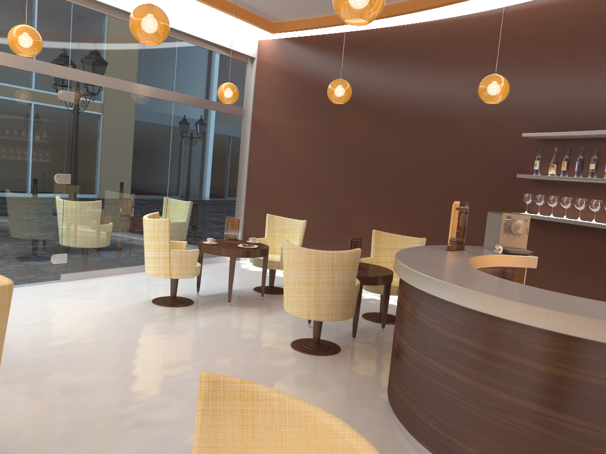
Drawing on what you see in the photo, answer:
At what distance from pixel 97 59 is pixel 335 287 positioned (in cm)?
440

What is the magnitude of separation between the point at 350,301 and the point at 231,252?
75.8 inches

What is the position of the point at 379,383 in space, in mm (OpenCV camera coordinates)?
(615, 1265, 4242)

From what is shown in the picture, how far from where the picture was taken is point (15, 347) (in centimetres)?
431

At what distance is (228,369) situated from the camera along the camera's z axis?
4.25m

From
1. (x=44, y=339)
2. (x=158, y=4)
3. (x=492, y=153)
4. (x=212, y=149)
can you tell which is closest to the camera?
(x=44, y=339)

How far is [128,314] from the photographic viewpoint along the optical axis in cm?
551

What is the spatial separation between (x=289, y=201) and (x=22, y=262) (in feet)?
13.2

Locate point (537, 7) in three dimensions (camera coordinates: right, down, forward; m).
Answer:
(2.62, -2.45, 5.87)

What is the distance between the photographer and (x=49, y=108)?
6194mm

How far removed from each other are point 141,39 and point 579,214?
435 cm

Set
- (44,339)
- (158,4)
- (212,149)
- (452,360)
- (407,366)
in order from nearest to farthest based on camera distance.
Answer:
(452,360)
(407,366)
(44,339)
(158,4)
(212,149)

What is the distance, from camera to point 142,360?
4.28 metres

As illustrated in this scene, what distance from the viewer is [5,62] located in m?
5.71

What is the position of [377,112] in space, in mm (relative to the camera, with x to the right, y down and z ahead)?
(1073, -1663, 7582)

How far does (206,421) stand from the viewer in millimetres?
1520

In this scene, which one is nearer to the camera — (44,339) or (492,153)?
(44,339)

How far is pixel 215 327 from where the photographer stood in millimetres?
5311

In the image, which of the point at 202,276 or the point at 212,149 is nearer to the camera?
the point at 202,276

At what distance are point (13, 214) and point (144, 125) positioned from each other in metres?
2.14

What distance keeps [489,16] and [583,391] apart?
5253mm

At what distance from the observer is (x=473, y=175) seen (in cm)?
653

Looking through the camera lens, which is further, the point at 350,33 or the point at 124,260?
the point at 350,33
